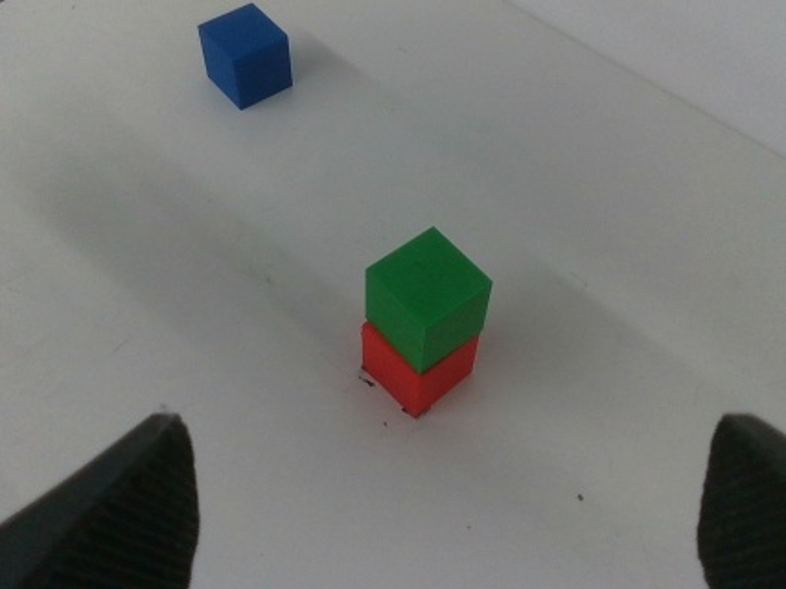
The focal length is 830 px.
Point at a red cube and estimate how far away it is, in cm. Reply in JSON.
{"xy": [418, 372], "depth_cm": 46.8}
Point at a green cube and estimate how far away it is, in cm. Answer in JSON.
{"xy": [427, 289], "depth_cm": 43.8}
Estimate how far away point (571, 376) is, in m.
0.534
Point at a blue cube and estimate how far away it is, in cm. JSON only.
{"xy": [245, 52], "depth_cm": 62.0}
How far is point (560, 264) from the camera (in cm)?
58.5
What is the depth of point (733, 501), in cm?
10.9
